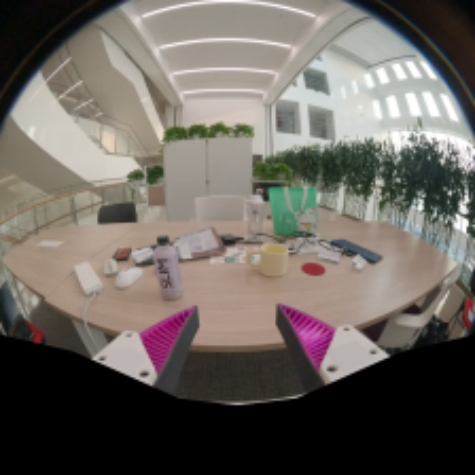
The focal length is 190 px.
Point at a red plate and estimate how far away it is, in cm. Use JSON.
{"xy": [317, 268], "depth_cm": 63.1}
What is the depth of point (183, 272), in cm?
61.1
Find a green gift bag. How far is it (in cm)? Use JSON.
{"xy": [285, 210], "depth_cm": 94.4}
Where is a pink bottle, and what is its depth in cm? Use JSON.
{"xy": [164, 270], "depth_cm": 42.4}
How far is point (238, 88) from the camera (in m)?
5.462
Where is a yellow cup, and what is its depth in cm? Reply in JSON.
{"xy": [274, 259], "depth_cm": 57.1}
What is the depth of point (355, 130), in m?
3.659
